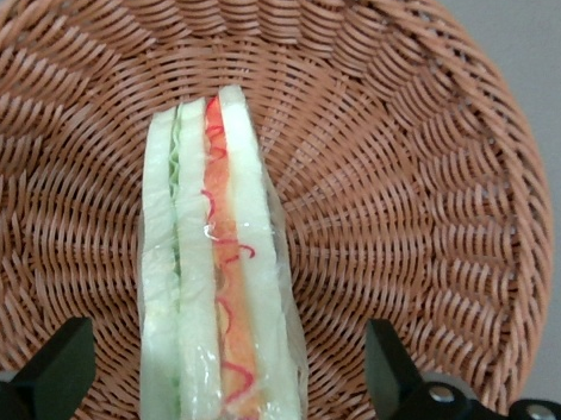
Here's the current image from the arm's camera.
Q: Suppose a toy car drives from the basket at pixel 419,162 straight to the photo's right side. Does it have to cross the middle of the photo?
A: no
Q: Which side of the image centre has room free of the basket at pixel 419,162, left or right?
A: left
